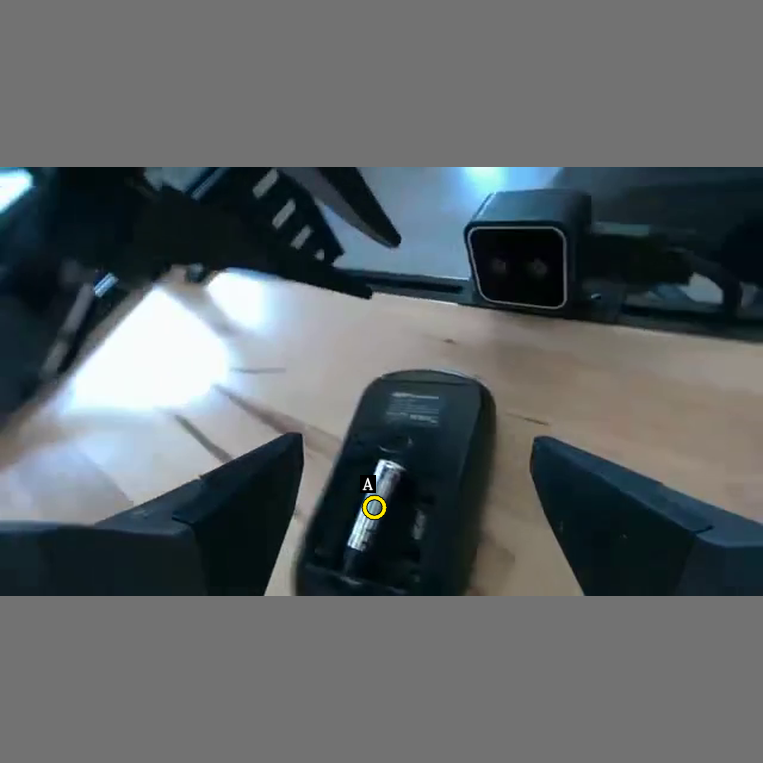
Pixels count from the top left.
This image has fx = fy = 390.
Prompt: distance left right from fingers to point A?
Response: That's 14 mm to the left.

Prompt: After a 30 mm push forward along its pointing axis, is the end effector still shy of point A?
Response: nope

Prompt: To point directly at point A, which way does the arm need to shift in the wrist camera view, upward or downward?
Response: Down, in the image.

